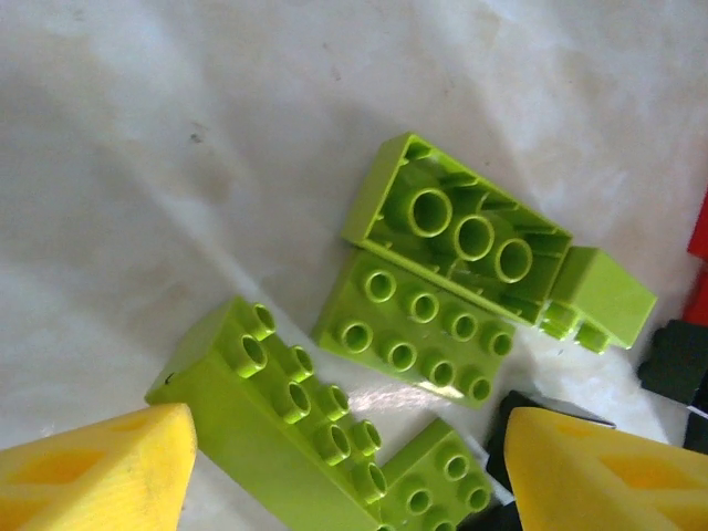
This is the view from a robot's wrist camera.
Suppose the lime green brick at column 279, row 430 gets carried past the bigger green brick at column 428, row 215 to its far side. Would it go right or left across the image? right
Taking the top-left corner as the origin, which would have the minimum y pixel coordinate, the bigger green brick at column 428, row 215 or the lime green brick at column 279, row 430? the bigger green brick
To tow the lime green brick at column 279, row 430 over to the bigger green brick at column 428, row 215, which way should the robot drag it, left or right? right
